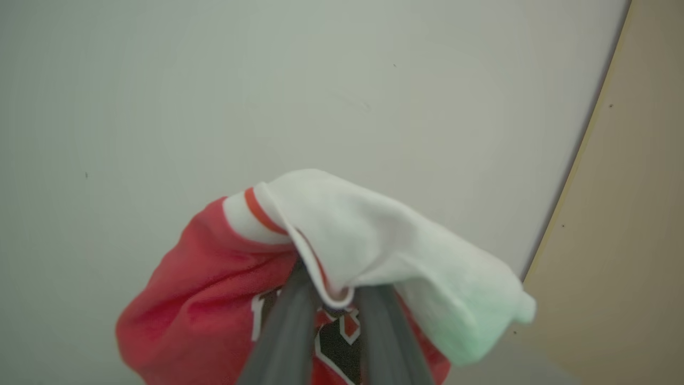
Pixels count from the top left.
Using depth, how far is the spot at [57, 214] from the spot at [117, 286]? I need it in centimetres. 14.3
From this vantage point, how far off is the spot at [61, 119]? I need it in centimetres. 34.8
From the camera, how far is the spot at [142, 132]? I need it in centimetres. 38.9
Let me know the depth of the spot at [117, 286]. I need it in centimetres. 42.8
